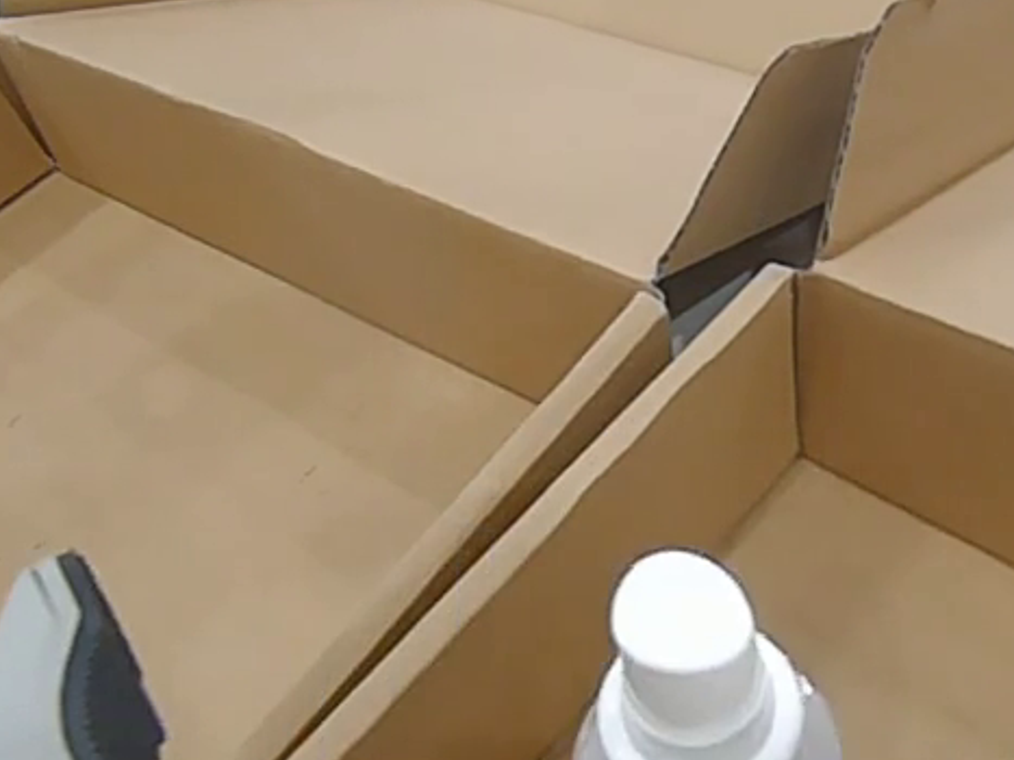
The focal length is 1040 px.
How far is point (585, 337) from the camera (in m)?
0.269
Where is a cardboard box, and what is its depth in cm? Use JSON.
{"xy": [216, 272], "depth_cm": 36.5}
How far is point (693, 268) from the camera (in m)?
0.247
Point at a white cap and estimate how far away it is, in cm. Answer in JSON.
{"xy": [689, 648], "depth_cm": 10.9}
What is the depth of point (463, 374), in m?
0.321
